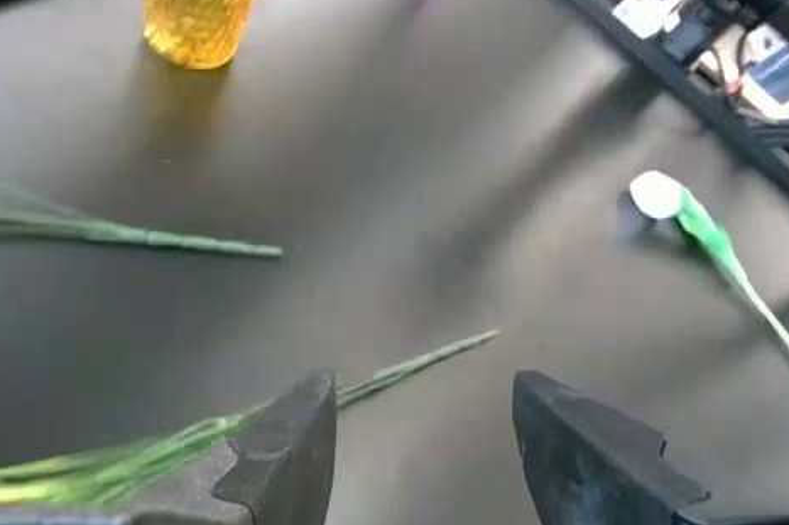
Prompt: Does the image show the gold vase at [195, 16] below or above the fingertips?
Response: above

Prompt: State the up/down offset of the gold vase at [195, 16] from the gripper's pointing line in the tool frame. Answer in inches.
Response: 4.1 inches up

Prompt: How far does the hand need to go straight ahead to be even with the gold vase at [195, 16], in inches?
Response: 11.0 inches

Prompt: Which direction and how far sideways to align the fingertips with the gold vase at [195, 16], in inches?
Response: 4.9 inches to the left

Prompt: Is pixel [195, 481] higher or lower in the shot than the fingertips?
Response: lower

